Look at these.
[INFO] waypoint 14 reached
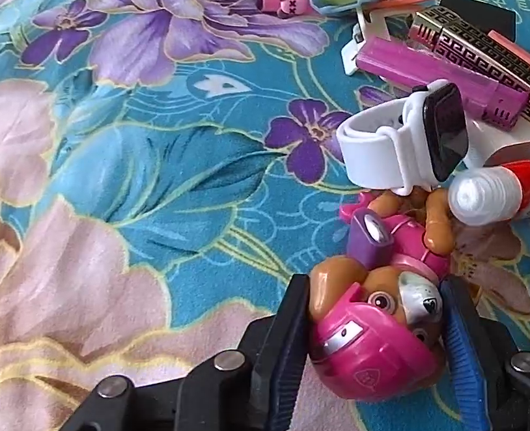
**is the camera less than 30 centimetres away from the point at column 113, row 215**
yes

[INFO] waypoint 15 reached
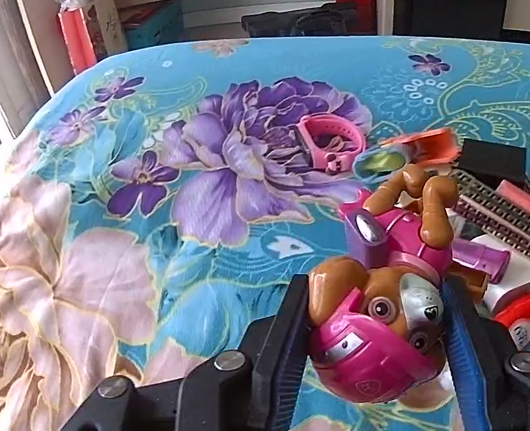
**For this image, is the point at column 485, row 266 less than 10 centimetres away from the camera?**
no

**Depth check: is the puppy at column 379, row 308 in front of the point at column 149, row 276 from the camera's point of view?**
yes

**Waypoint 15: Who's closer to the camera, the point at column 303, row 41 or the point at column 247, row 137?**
It's the point at column 247, row 137.

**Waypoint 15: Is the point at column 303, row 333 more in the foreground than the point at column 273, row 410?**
no

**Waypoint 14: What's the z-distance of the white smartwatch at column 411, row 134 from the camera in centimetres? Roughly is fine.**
12 centimetres or so.

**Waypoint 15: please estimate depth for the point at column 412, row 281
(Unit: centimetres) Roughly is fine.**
Somewhere near 10 centimetres.

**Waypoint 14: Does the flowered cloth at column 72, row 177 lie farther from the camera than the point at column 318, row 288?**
yes

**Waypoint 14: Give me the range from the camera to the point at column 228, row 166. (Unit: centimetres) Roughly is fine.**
Looks like 17 centimetres.

